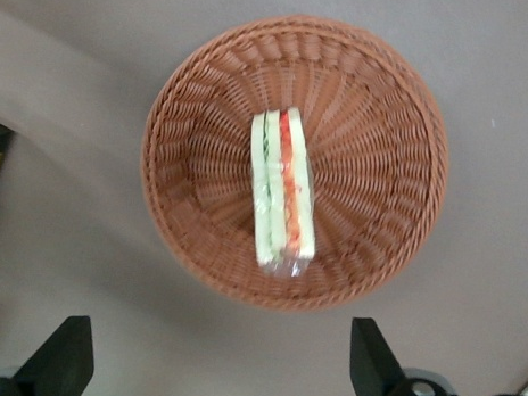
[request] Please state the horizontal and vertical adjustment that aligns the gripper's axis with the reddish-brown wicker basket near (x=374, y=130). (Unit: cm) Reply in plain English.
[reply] To line the gripper up with the reddish-brown wicker basket near (x=374, y=130) in its own frame, it should move 13.3 cm right and 5.7 cm up.
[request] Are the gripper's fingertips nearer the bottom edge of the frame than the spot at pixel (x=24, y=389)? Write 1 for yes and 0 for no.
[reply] 0.
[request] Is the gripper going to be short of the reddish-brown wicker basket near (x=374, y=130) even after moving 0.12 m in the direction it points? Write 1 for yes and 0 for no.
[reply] 1
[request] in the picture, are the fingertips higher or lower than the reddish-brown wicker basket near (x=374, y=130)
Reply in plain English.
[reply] In the picture, the fingertips appear lower than the reddish-brown wicker basket near (x=374, y=130).
